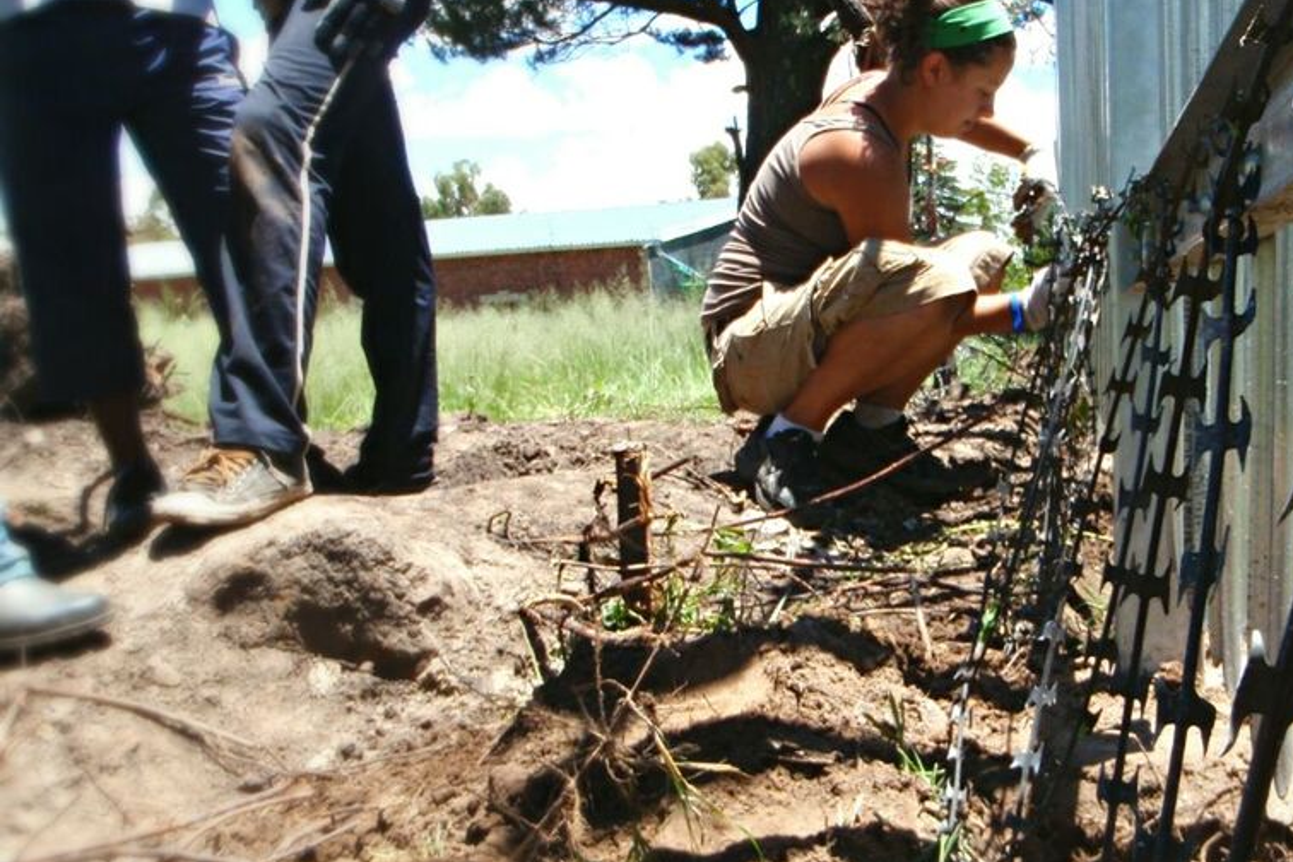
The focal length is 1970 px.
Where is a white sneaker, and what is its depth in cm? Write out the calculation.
Location: (231, 491)
Opposite edges: (153, 507), (305, 474)
Size in the image = √((305 − 153)² + (507 − 474)²) = 156 px
True size ≈ 27.1 cm
Distance from the camera = focal length × true size / size in the image = 1970 × 27.1 / 156 = 342.2 cm
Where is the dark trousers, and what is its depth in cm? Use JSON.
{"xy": [279, 252], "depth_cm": 343.4}
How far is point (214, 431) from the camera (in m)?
3.396
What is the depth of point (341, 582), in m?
3.615
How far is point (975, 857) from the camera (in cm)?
349.8
